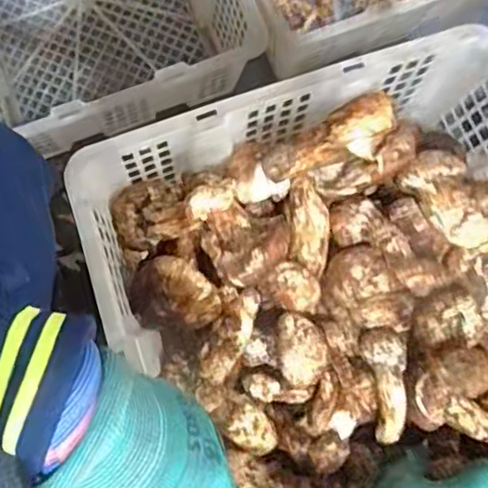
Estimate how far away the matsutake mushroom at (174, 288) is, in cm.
46.4
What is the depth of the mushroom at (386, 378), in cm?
47.6
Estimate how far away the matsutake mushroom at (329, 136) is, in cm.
47.3
